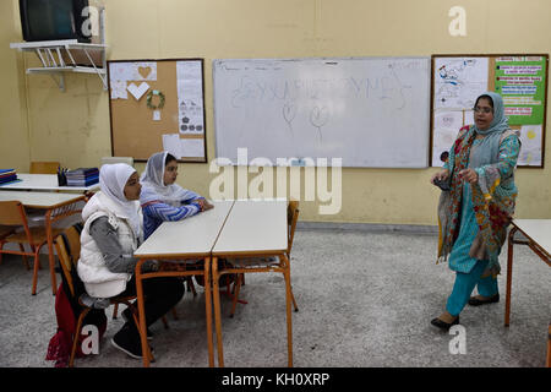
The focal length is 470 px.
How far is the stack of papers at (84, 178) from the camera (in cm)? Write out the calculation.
Endpoints: (65, 177), (98, 176)
Actual span ≈ 28.1 cm
Span in pixels = √((98 − 65)² + (177 − 176)²) = 33 px
Distance = focal length × actual span ÷ span in pixels = 470 × 28.1 ÷ 33 = 400.2 cm
